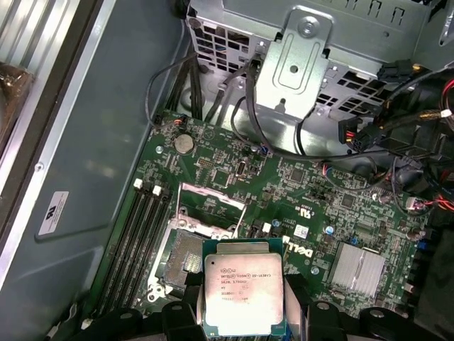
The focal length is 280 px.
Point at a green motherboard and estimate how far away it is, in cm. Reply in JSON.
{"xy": [319, 219], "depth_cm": 29.0}
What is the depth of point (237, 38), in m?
0.24
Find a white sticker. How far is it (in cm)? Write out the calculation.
Position in the image: (54, 211)
Edge pixels: (45, 234), (61, 191)
Apparent size = √((61 - 45)² + (234 - 191)²) = 46 px
Actual size ≈ 3.1 cm
Depth = focal length · actual size / apparent size = 280 · 3.1 / 46 = 18.9 cm
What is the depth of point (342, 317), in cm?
10.4
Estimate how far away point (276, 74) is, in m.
0.22
